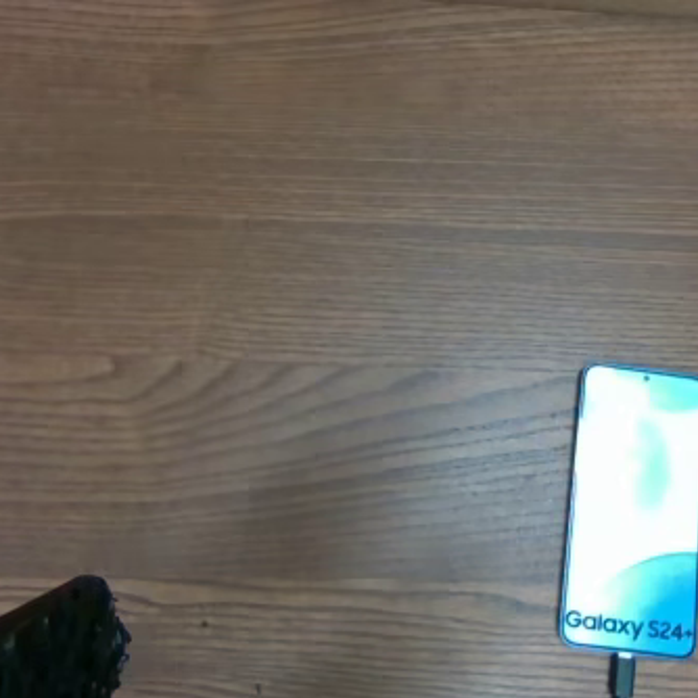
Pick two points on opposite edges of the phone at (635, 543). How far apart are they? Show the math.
Actual span ~ 15.8 cm
Endpoints: (626, 651), (650, 370)
Span in the image = sqrt((650 - 626)**2 + (651 - 370)**2) = 282 px
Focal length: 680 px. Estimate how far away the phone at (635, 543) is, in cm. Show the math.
Depth = focal length * actual span / span in the image = 680 * 15.8 / 282 = 38.1 cm
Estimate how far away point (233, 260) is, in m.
0.408
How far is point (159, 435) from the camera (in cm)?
38.3
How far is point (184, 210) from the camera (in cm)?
41.3
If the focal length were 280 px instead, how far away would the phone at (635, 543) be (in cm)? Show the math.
Depth = focal length * actual span / span in the image = 280 * 15.8 / 282 = 15.7 cm
